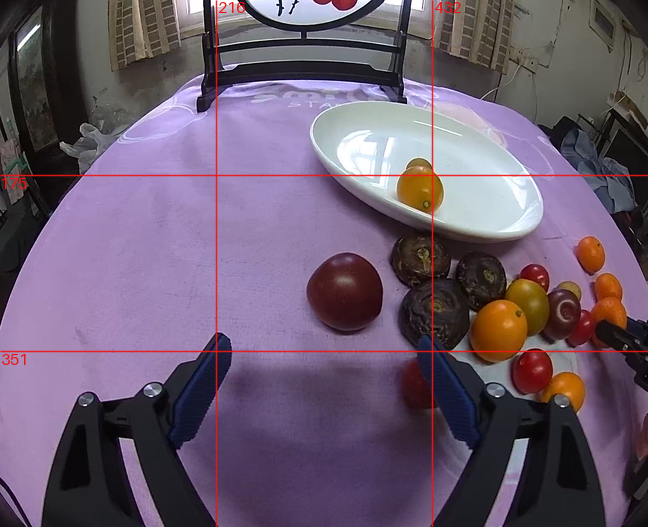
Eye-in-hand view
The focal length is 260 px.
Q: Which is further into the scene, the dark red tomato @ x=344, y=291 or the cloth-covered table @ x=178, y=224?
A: The cloth-covered table is more distant.
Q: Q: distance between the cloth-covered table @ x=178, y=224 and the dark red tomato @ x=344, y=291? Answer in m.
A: About 0.149 meters.
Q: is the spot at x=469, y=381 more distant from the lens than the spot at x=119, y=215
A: Nope.
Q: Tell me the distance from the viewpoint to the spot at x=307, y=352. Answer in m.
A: Maybe 0.139 meters.
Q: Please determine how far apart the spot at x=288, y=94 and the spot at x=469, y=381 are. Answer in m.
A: They're about 0.456 meters apart.
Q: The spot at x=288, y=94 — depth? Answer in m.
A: I'd estimate 0.373 meters.
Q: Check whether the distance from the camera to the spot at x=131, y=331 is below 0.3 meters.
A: Yep.
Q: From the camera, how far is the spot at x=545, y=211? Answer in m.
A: It's roughly 0.242 meters from the lens.
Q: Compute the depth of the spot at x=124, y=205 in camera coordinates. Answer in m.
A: I'd say 0.199 meters.
